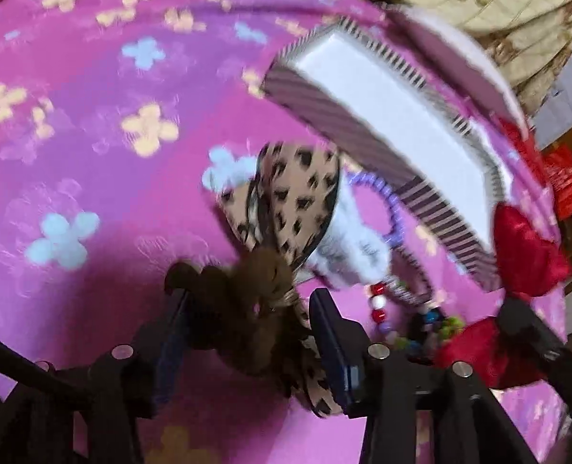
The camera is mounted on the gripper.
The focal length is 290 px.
Of the point at [222, 41] and the point at [456, 200], the one with the larger depth is the point at [456, 200].
The real-world distance between the point at [143, 151] and the point at [343, 332] is approximately 149 mm.
The point at [276, 449] has a depth from the camera of 129 mm.
The depth of the point at [461, 339] is 132 mm.
The nearer to the camera, of the point at [199, 9] and the point at [143, 151], is the point at [143, 151].
